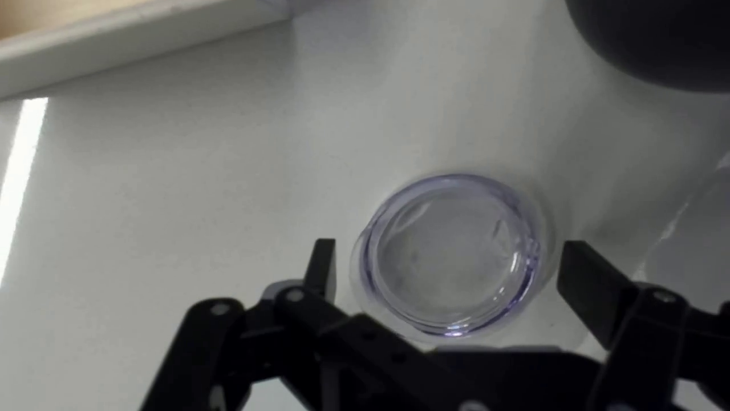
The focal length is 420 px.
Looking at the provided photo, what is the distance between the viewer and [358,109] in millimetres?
168

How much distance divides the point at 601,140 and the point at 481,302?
0.288 feet

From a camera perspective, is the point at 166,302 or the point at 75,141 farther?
the point at 166,302

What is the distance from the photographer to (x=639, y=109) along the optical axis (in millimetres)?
169

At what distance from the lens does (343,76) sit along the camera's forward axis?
0.539 feet

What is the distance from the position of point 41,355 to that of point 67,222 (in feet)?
0.254

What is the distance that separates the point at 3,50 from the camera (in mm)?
103

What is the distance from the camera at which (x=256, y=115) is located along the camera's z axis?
6.66 inches

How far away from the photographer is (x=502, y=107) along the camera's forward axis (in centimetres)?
16.8

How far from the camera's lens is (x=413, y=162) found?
17.6cm

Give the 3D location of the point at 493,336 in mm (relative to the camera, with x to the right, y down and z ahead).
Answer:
(61, 63, 204)

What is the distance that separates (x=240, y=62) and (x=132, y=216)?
84mm

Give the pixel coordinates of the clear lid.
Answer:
[451, 260]

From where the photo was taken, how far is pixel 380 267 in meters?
0.191

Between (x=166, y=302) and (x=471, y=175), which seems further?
(x=166, y=302)

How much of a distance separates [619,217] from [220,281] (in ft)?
0.595

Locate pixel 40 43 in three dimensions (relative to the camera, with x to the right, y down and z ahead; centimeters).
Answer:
(-8.0, -4.0, 10.2)

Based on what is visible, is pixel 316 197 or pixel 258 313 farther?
pixel 316 197
